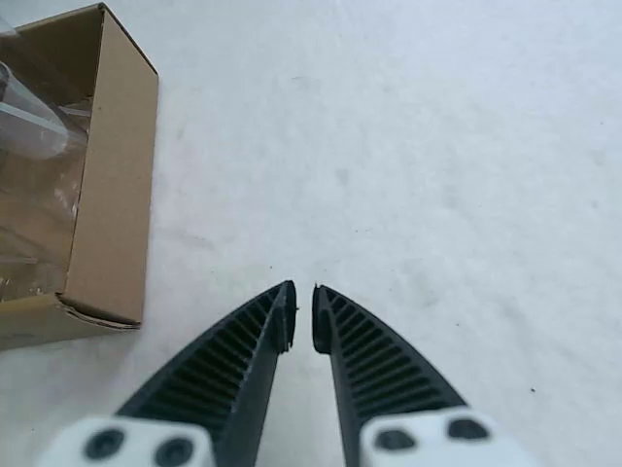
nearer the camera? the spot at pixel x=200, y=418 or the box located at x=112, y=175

The spot at pixel x=200, y=418.

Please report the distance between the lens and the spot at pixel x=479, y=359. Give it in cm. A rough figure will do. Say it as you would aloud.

Seventeen centimetres.

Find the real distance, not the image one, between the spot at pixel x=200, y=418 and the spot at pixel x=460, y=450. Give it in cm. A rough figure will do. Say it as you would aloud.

Five centimetres.

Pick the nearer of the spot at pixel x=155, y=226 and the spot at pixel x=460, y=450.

The spot at pixel x=460, y=450.

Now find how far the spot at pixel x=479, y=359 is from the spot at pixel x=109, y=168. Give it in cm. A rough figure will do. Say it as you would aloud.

Eighteen centimetres.

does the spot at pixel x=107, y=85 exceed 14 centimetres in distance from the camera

Yes.

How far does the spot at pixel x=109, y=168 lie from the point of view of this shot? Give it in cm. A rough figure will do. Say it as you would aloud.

Twenty centimetres.

